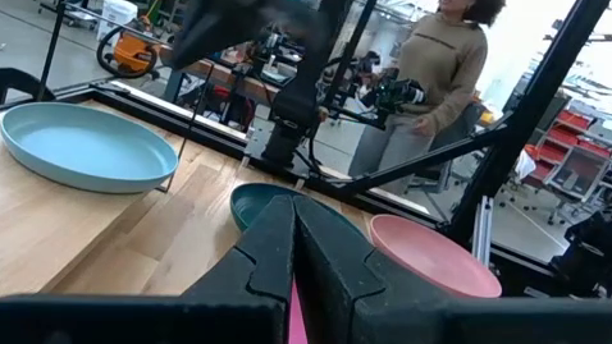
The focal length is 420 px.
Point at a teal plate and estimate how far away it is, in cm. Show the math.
Location: (74, 143)
Edge pixels: (1, 127), (174, 170)
Apparent size = sqrt((174 - 1)^2 + (170 - 127)^2) = 178 px
True size: about 18.2 cm
Depth = focal length * true size / apparent size = 420 * 18.2 / 178 = 42.9 cm
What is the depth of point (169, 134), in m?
0.775
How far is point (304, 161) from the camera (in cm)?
79.8
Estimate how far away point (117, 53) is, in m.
4.713
